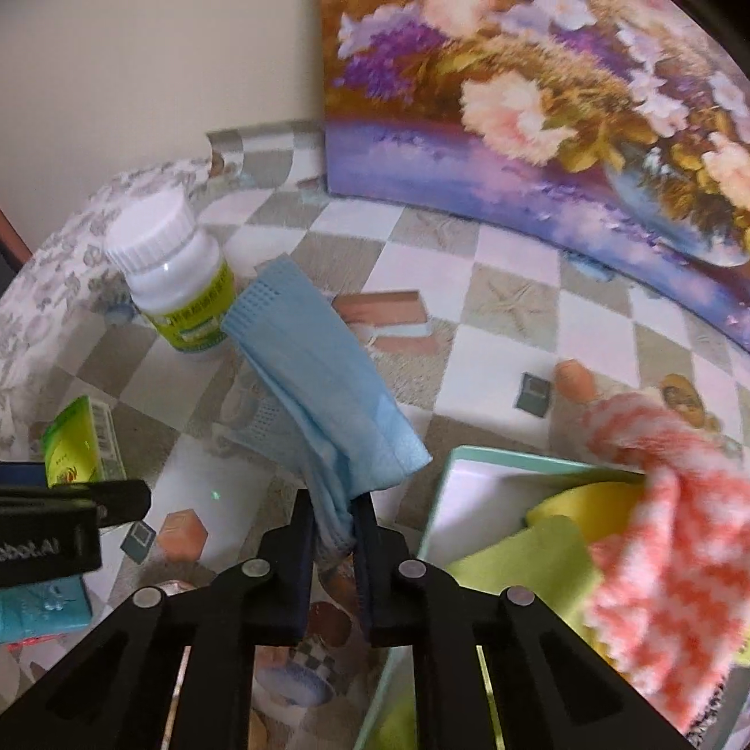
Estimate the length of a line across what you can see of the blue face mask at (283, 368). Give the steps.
Actual size ≈ 7.6 cm
Edge pixels: (238, 298), (364, 492)
Size in pixels = √((364 - 238)² + (492 - 298)²) = 231 px
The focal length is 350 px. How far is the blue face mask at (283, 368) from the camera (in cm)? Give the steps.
Distance from the camera = focal length × actual size / size in pixels = 350 × 7.6 / 231 = 11.5 cm
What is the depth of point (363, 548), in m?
0.087
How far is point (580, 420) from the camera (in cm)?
16.5
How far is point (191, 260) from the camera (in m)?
0.159
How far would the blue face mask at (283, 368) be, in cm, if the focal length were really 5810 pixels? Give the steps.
Distance from the camera = focal length × actual size / size in pixels = 5810 × 7.6 / 231 = 191.2 cm
